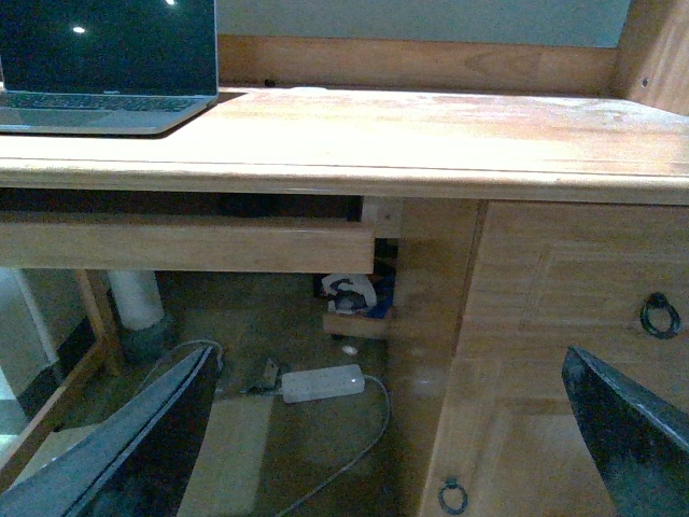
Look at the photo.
**Under 23 centimetres from the camera, pixel (426, 113)?**
Nope.

**Next, the distance between pixel (171, 382) and pixel (365, 255).**
31 centimetres.

**Pixel (365, 255) — depth?**
39 centimetres.

**What's the as-the-crow-flies distance from pixel (426, 113) to pixel (96, 255)?**
41 centimetres.

